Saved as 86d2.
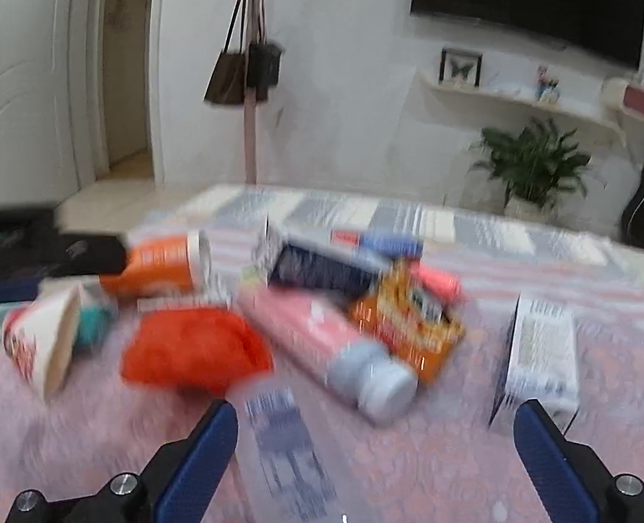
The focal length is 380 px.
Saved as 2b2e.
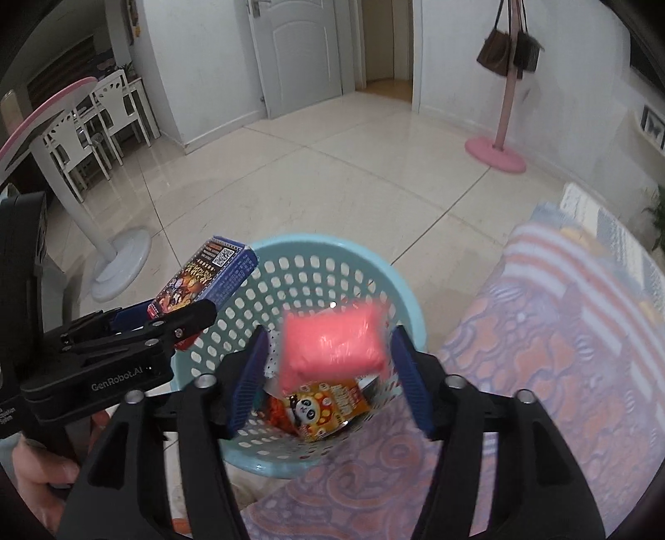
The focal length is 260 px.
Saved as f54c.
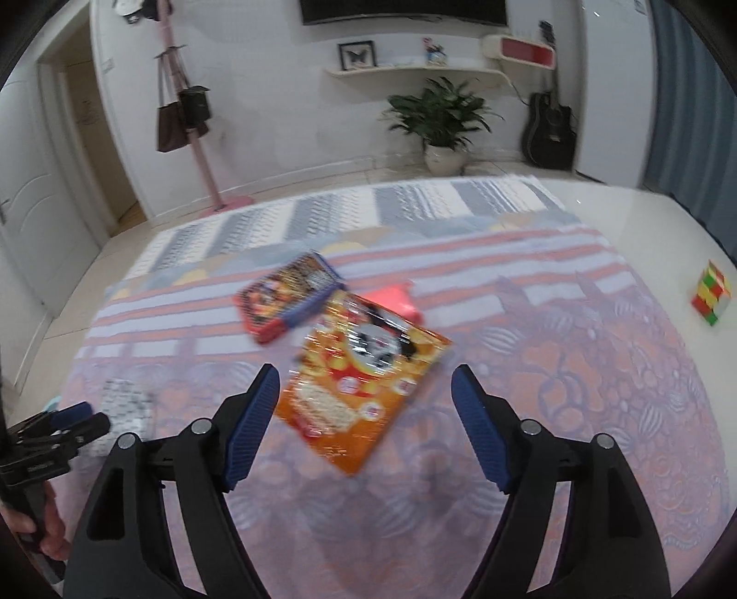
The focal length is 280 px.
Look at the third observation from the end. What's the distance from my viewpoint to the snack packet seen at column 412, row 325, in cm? 28.3
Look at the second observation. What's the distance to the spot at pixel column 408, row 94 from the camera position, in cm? 188.6
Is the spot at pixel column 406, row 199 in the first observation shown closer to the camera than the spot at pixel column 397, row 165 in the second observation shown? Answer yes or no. No
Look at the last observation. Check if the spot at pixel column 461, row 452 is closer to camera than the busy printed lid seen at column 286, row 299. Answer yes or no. Yes
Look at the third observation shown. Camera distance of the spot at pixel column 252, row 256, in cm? 32.3
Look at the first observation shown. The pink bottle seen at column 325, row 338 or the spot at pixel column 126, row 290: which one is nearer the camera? pink bottle seen at column 325, row 338
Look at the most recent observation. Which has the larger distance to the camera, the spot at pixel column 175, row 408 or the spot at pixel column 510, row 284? spot at pixel column 510, row 284
